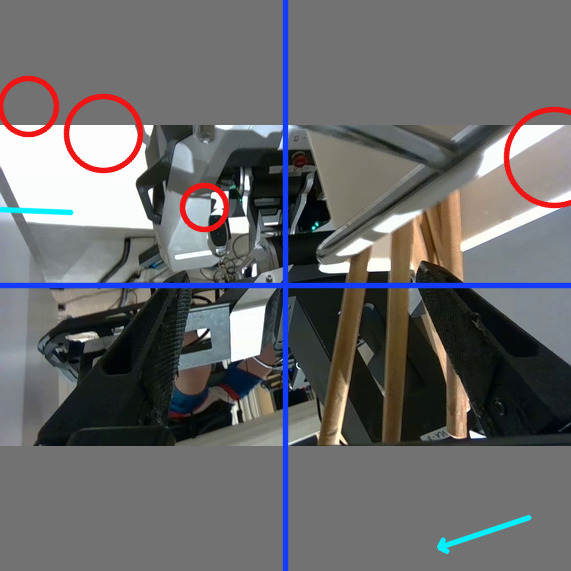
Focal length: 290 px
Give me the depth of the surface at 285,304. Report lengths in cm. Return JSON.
{"answer_cm": 42.8}
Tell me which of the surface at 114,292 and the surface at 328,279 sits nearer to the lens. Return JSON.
{"answer": "surface at 328,279"}
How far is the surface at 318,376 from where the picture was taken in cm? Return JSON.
{"answer_cm": 40.6}
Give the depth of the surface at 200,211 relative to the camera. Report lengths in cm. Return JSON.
{"answer_cm": 60.2}
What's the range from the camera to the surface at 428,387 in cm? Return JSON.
{"answer_cm": 35.4}
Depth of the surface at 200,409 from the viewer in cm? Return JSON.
{"answer_cm": 140.0}
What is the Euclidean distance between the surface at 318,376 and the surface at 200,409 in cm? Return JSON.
{"answer_cm": 117.9}
